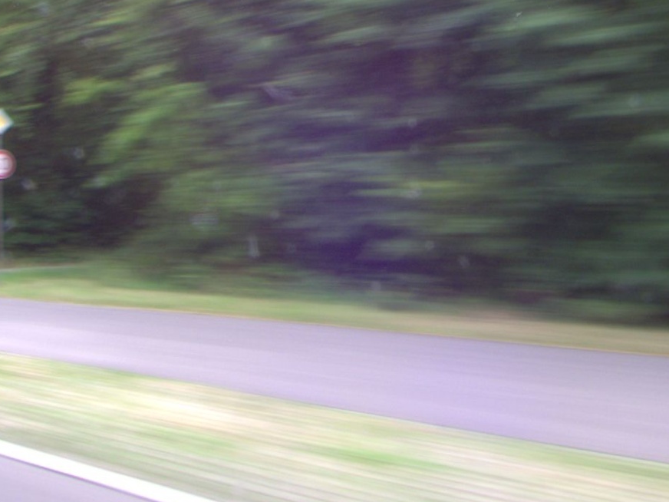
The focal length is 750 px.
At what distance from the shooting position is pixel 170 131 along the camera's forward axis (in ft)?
44.7

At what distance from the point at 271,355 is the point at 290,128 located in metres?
6.55

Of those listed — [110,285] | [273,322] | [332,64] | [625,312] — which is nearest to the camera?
[625,312]

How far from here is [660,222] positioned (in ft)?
30.8

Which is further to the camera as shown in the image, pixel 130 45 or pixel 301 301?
pixel 130 45

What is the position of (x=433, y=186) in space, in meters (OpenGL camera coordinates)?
(1.34, 0.83, -10.07)

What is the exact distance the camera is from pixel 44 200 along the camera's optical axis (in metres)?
26.6

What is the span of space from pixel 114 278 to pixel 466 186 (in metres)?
8.70

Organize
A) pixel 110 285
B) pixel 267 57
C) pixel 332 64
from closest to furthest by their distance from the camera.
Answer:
pixel 267 57
pixel 332 64
pixel 110 285

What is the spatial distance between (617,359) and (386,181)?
4.52 metres

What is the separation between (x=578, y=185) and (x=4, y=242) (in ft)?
90.9

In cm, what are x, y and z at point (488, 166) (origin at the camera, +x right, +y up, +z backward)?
(237, 124, -1147)

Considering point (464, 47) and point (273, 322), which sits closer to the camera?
point (273, 322)

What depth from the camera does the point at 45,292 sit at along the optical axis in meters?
14.7

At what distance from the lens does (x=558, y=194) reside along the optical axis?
10306 millimetres

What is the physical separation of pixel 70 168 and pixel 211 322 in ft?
75.6

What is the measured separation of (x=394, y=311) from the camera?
11.2 m

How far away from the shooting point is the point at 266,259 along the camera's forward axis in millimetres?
14914

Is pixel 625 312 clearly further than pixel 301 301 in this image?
No

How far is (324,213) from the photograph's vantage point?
12928 mm

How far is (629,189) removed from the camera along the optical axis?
9259 mm

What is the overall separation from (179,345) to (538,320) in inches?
190

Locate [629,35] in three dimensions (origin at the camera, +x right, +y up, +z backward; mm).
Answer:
(3566, 2492, -8901)
